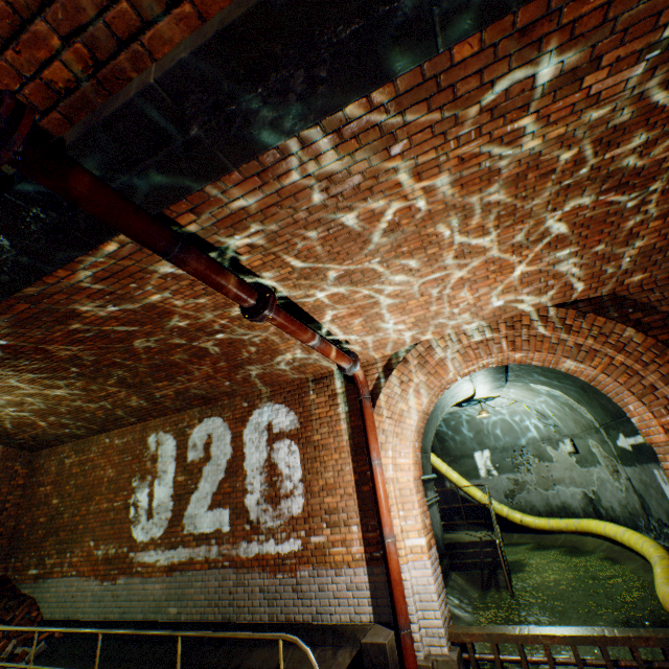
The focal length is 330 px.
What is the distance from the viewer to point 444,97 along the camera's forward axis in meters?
2.04

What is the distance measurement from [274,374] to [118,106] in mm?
5048

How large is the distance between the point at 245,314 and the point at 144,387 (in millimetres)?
4448

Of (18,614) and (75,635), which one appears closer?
(75,635)

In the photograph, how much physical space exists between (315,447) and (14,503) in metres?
8.97

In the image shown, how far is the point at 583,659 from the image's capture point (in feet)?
12.9

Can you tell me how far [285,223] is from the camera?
2955 mm

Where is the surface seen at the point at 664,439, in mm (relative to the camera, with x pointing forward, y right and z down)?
(4094, 4036, 1286)

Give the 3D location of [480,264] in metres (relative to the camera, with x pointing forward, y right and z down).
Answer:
(4.18, 1.82, -0.87)

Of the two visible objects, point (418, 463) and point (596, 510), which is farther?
point (596, 510)

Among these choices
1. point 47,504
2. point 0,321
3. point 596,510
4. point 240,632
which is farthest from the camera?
point 596,510

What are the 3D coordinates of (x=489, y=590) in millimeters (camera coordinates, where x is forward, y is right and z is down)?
(7340, 3406, 5608)

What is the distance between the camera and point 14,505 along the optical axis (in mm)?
8812

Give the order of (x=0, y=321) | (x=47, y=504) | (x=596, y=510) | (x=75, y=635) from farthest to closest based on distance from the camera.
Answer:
(x=596, y=510)
(x=47, y=504)
(x=75, y=635)
(x=0, y=321)

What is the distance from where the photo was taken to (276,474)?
6.04m

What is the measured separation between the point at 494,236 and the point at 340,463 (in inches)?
162

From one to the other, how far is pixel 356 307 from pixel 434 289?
1.09 meters

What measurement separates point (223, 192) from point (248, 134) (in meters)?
0.66

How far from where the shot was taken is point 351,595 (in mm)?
4887

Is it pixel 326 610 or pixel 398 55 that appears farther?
pixel 326 610

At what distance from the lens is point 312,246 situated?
3414mm

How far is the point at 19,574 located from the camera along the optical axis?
8.07 metres

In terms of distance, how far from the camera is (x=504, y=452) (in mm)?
12812
